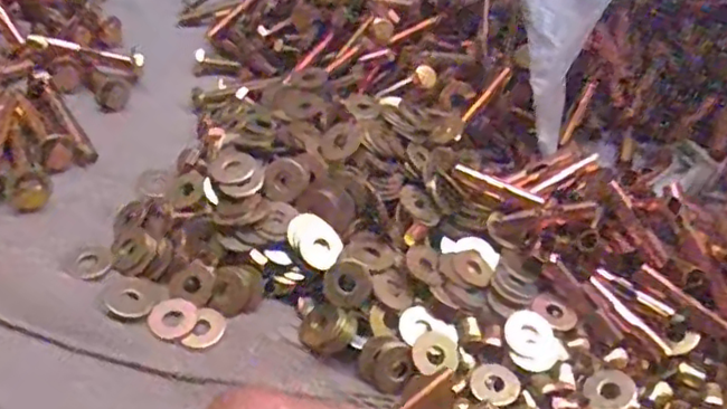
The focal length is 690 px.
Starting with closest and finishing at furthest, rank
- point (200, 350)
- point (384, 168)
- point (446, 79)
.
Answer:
1. point (200, 350)
2. point (384, 168)
3. point (446, 79)

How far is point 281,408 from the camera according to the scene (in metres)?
0.238

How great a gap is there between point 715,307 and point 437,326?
5.02 inches

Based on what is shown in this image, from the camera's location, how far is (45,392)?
11.02 inches

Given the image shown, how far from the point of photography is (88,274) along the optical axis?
0.316m

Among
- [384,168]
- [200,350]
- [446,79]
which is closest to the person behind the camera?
[200,350]

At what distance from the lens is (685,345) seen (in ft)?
1.031

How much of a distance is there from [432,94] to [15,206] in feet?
0.717

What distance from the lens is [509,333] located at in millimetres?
302

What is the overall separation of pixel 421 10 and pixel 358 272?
185 millimetres

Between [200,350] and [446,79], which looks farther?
[446,79]

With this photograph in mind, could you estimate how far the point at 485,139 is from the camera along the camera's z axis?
36.7 centimetres

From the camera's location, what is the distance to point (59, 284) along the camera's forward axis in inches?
12.22

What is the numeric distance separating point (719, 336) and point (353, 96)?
0.695 feet

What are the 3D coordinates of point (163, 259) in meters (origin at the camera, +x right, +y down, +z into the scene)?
(-0.092, 0.026, 0.320)

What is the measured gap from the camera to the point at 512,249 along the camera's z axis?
1.083 feet

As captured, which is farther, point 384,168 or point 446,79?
point 446,79

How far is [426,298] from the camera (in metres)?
0.311

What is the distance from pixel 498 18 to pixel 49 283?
28.4 centimetres

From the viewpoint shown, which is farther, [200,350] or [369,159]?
[369,159]

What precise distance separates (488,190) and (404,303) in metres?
0.077

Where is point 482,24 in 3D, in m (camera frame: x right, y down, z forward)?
(0.071, -0.107, 0.410)

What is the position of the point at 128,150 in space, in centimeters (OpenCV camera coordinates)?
(-12.8, -2.9, 37.5)
